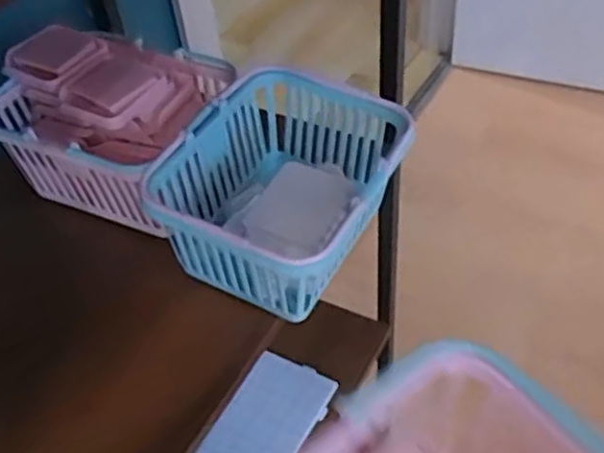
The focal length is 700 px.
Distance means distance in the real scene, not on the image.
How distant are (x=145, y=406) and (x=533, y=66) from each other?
4.194 feet

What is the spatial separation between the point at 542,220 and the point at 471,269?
0.609ft

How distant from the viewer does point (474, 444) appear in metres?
0.297

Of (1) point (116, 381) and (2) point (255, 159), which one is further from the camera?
(2) point (255, 159)

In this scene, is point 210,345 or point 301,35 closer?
point 210,345

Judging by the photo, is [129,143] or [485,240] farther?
[485,240]

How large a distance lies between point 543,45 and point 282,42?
23.55 inches

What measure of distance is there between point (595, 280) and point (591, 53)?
52.2cm

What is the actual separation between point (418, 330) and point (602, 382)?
0.296 m

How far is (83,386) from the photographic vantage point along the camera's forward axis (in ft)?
1.417

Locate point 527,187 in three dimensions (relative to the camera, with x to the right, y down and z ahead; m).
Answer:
(0.437, -0.075, 1.331)

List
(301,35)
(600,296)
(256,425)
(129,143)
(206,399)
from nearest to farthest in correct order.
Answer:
(206,399) < (129,143) < (256,425) < (600,296) < (301,35)

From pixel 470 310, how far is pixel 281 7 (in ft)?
3.004

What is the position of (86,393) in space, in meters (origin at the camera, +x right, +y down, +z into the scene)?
(-0.129, 0.100, 0.426)

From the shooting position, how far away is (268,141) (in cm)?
52.9

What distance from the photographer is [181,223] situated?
402 mm

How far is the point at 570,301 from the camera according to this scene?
116.2cm

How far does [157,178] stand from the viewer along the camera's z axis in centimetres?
42.9

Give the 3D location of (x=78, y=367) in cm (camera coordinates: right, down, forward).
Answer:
(-14.1, 8.9, 44.7)

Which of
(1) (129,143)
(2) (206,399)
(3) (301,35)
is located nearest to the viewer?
(2) (206,399)

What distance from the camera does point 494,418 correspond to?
300mm

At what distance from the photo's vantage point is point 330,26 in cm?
169.9

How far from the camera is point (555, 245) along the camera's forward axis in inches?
48.86
